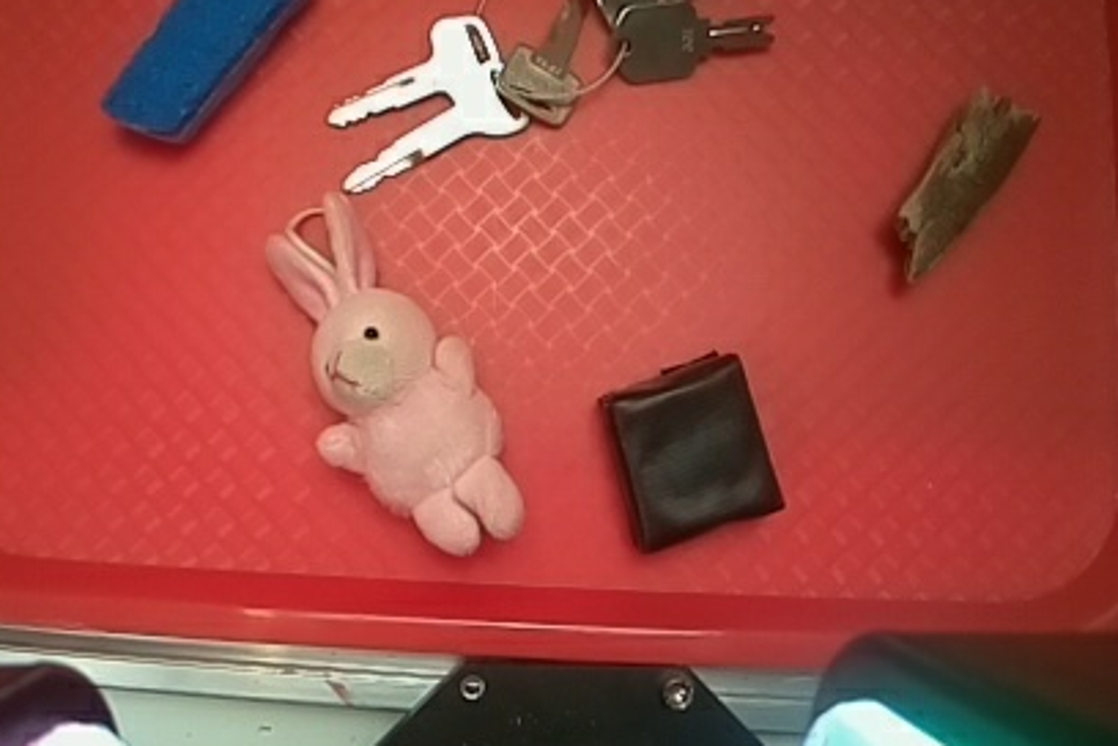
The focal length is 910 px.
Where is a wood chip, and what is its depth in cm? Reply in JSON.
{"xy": [968, 182], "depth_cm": 27.9}
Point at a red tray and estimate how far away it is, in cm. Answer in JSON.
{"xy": [20, 516], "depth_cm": 29.1}
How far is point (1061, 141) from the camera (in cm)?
29.1
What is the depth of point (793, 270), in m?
0.288
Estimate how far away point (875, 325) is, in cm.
28.7
